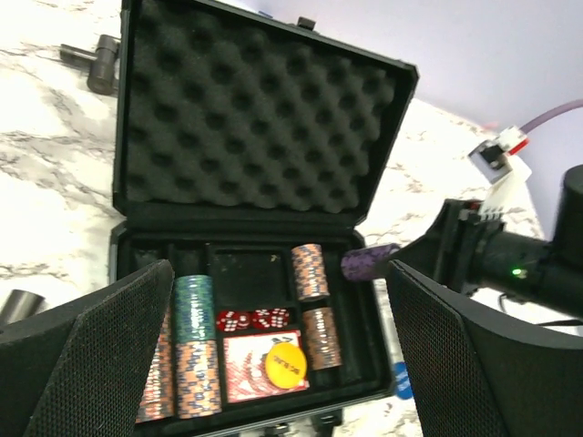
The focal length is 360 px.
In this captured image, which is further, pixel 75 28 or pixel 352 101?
pixel 75 28

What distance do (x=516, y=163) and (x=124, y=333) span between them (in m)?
0.337

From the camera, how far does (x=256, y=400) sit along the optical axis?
374 millimetres

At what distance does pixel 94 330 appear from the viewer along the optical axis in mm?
91

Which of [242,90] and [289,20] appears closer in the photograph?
[242,90]

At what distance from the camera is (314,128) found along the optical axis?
16.73 inches

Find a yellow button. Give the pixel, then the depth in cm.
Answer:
[284,360], 39.0 cm

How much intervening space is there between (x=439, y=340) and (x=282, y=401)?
1.057 ft

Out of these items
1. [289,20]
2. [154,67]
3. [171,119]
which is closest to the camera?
[154,67]

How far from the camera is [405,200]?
654mm

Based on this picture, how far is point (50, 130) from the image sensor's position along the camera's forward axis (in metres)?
0.416

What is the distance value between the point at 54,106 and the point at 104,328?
0.447 m

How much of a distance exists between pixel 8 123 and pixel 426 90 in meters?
0.766

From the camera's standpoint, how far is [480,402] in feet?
0.248

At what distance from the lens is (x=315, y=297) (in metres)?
0.439

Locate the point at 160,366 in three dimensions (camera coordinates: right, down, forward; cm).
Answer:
(-12.6, 13.5, 33.3)

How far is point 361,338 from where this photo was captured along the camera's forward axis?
1.529 feet

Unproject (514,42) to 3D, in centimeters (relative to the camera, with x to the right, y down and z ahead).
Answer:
(43.2, -35.6, 69.4)
